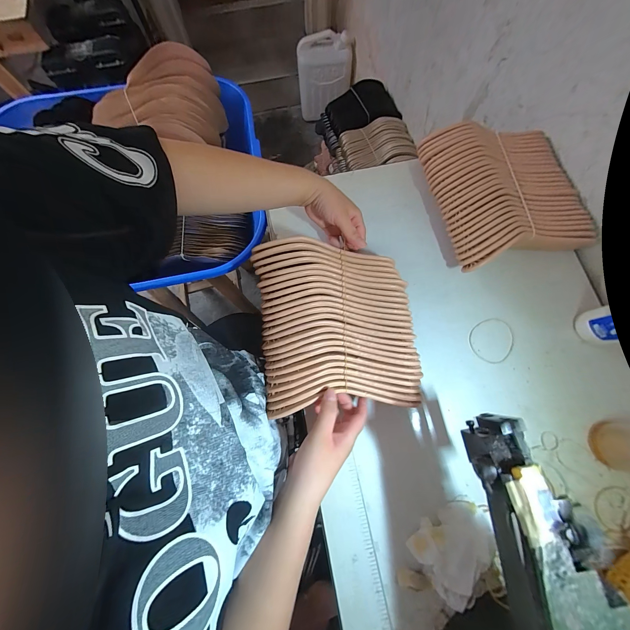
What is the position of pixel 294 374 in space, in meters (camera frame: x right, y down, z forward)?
(-0.028, 0.082, 0.366)

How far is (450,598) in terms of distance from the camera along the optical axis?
34.6 centimetres

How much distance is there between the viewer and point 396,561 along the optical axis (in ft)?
1.201

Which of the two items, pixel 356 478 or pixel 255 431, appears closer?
pixel 255 431

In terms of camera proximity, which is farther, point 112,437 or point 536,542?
point 536,542

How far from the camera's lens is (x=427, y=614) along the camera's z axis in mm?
350

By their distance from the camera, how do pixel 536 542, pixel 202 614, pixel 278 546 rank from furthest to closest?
pixel 278 546 > pixel 536 542 > pixel 202 614

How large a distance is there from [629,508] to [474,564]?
22.9 centimetres

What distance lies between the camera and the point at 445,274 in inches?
18.50

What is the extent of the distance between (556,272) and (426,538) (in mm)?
461

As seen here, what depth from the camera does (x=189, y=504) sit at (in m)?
0.195

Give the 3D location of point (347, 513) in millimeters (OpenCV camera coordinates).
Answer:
(47, 286, 382)

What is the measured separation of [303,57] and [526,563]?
1769 millimetres

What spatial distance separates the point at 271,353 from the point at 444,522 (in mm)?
333

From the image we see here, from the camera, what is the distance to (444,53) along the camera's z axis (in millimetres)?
644

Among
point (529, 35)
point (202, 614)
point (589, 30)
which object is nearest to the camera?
point (202, 614)

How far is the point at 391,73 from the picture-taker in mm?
929

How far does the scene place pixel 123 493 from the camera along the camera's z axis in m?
0.178

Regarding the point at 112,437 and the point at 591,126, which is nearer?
the point at 112,437

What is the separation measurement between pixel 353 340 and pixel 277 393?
0.132 m

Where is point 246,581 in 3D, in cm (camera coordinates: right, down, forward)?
(-7.2, 27.9, 27.7)

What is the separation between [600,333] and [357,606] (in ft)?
1.697

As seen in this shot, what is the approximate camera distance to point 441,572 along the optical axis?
348 millimetres
